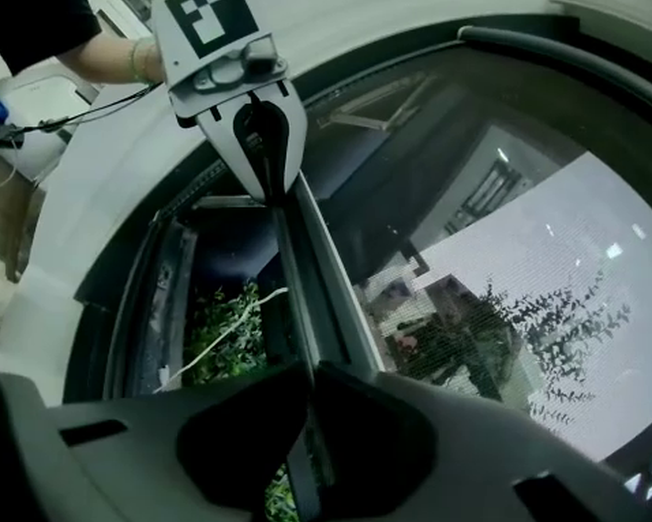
| lens-to-point [385, 157] distance | 42.3 cm |
| point-to-point distance point [362, 143]–point [409, 85] | 15.5 cm |
| range offset point [250, 312] behind point [198, 183] | 33.2 cm |
| point [362, 143] distance from viewpoint | 40.2 cm |
